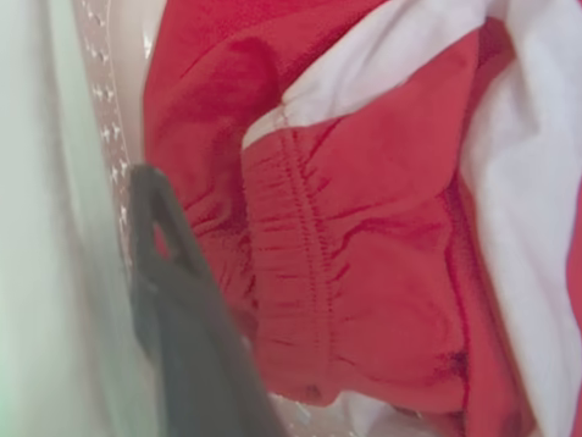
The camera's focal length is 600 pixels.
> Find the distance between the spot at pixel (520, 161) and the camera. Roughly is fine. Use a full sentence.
Seen from the camera, the spot at pixel (520, 161) lies at a depth of 19 centimeters.
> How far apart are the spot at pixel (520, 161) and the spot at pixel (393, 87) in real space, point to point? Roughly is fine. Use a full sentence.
The actual distance between the spot at pixel (520, 161) and the spot at pixel (393, 87) is close to 4 centimeters.
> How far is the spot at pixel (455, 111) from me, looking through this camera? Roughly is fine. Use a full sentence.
The spot at pixel (455, 111) is at a depth of 19 centimeters.
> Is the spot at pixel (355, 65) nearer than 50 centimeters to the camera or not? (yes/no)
Yes
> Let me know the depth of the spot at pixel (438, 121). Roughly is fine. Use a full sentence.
Measured from the camera, the spot at pixel (438, 121) is 19 centimeters away.
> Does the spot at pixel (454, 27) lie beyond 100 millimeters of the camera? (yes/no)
Yes
